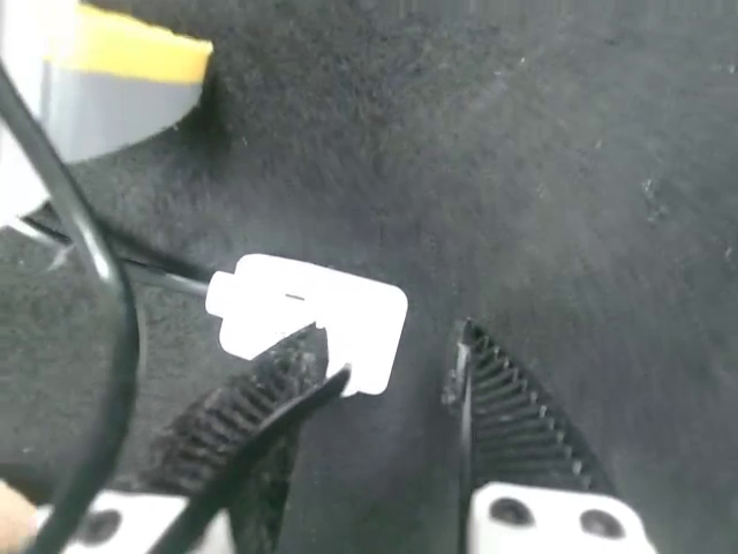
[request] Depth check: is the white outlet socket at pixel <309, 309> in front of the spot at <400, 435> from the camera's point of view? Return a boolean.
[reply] true
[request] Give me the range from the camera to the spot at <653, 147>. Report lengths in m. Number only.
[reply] 0.154
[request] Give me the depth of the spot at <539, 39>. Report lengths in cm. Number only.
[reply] 14.9
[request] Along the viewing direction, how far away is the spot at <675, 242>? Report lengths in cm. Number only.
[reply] 15.9
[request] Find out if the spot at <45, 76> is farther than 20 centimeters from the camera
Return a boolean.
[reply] false
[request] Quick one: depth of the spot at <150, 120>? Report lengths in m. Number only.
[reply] 0.118
